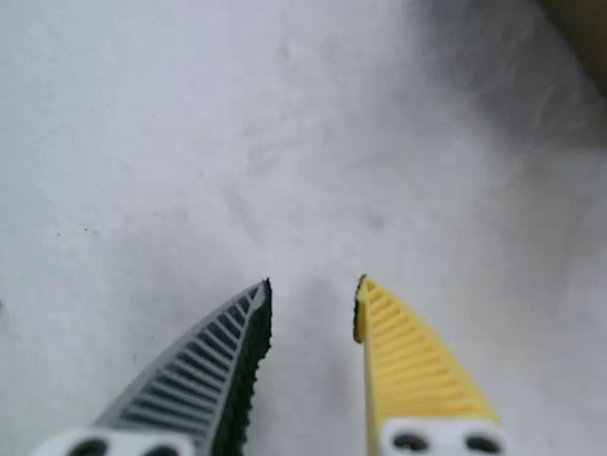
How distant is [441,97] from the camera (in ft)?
0.605

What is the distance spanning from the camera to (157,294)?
0.221 metres

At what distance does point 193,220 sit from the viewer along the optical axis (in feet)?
0.731

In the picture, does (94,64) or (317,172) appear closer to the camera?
(317,172)

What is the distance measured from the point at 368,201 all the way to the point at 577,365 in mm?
97

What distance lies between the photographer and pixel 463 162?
6.95 inches

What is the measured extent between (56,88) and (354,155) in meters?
0.213

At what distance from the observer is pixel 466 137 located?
0.178 m

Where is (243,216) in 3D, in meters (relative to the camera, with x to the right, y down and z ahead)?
(-0.031, -0.007, 0.212)

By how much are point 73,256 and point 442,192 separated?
0.201m

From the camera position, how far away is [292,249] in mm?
198

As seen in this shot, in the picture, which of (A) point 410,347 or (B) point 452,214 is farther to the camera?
(B) point 452,214

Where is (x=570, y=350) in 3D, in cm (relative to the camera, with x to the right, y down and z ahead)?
(9.2, 4.2, 14.9)

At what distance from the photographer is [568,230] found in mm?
157

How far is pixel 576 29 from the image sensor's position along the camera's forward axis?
0.161 m

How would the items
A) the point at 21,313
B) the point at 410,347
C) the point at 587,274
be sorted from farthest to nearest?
the point at 21,313 → the point at 587,274 → the point at 410,347

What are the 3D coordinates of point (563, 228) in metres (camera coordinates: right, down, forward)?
(0.095, 0.000, 0.158)

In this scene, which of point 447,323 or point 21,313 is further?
point 21,313

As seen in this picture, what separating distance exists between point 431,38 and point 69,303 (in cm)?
22.8

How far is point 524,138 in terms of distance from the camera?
0.170 m

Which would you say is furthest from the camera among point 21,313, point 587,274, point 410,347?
point 21,313

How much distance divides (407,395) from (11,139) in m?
0.305
